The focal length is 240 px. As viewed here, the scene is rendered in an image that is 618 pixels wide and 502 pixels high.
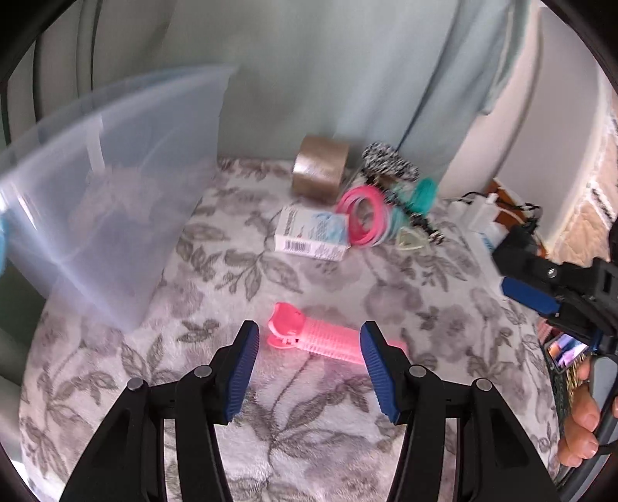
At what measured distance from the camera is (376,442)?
0.459ft

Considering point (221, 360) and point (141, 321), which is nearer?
point (221, 360)

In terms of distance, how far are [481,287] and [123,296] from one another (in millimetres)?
423

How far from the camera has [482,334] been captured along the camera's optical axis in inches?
8.65

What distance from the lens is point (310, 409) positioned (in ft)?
0.51

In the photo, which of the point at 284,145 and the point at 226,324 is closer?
the point at 226,324

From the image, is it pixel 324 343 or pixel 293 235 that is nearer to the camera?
pixel 324 343

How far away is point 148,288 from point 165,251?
4.6cm

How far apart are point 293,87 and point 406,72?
15.7 cm

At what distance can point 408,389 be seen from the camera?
0.07m

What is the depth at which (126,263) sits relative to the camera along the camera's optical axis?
0.474ft

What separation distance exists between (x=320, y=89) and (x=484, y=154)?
0.33 m

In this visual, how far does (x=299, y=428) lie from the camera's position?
0.14 metres

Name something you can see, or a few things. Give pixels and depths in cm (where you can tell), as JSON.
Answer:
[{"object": "white carton", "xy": [309, 235], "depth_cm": 24.7}, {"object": "pink ribbed hair roller", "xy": [324, 338], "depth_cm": 16.6}, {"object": "clear plastic bin", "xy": [96, 216]}, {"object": "brown tape roll", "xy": [318, 170], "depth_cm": 28.0}]

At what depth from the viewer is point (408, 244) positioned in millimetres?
293

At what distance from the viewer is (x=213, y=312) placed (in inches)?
7.72

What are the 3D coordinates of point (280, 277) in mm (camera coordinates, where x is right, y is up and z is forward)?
(-25, -15, 234)

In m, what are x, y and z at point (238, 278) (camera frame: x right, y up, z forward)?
(-0.066, -0.016, 0.225)
